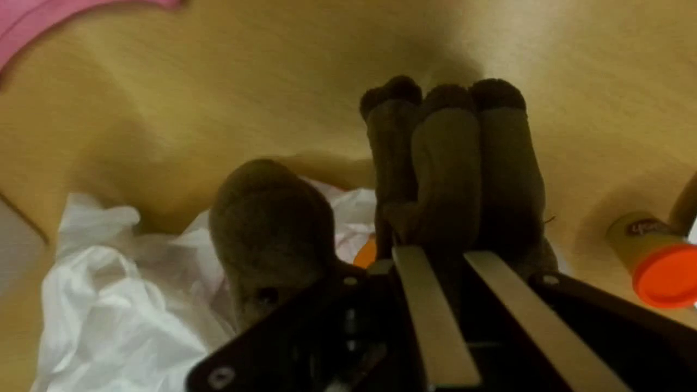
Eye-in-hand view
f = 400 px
Q: how far between the moose located at [452, 157] and the surface at [569, 269]
(Unit: m) Use a full sentence.
A: The estimated distance from the surface at [569, 269] to the moose located at [452, 157] is 0.252 m.
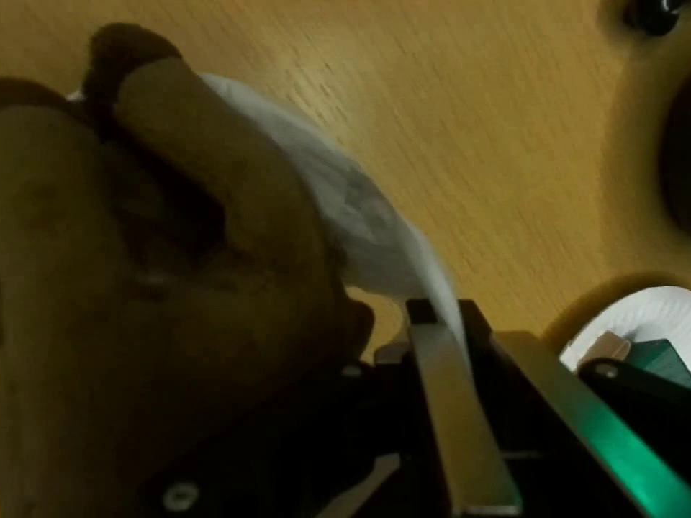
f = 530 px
Q: how far between the surface at [288, 52] and the moose toy located at [65, 287]
(Unit: m) Use a full sentence.
A: The estimated distance from the moose toy located at [65, 287] to the surface at [288, 52] is 0.143 m.
